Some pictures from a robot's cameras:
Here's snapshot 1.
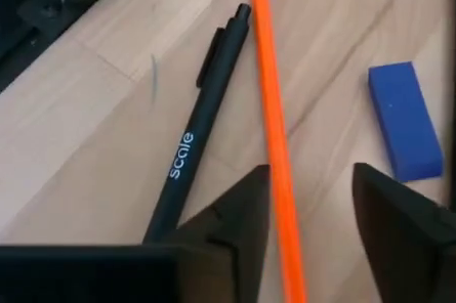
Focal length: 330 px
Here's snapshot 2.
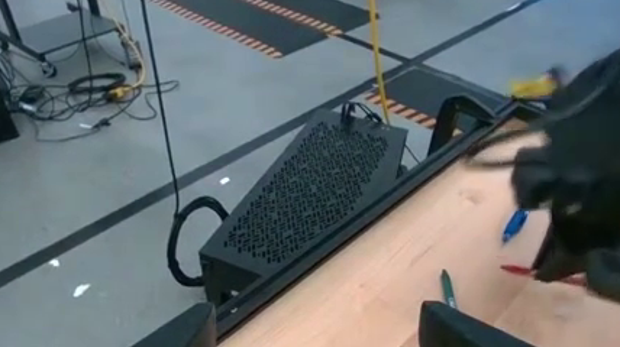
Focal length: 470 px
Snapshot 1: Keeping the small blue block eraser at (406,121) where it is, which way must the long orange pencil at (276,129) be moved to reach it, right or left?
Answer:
right
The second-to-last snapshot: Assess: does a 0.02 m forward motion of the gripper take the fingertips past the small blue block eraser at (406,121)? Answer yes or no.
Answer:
no
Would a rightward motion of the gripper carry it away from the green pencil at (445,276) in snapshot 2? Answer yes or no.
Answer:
no
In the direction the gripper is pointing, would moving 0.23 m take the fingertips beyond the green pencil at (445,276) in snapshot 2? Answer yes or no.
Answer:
no
